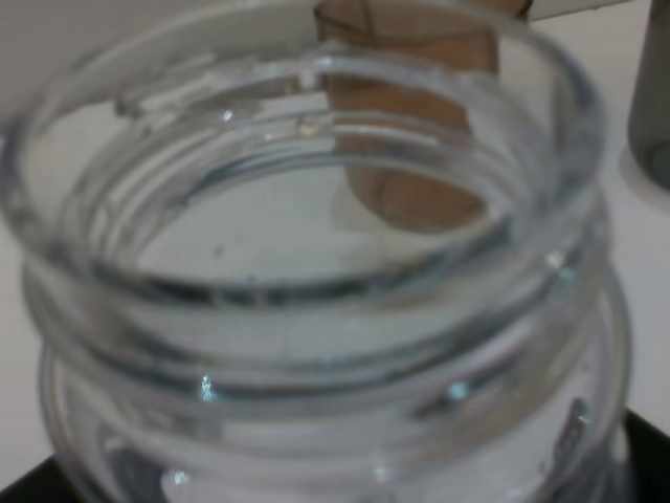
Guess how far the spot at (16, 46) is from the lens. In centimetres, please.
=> Approximately 35.1 cm.
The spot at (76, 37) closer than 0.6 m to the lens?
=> yes
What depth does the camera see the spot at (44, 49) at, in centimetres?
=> I'd say 35.6 cm.
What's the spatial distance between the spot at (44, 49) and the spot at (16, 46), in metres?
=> ~0.014 m
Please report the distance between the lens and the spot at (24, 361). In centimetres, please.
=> I'd estimate 22.0 cm.
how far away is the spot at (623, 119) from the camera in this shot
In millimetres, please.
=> Close to 300 mm.
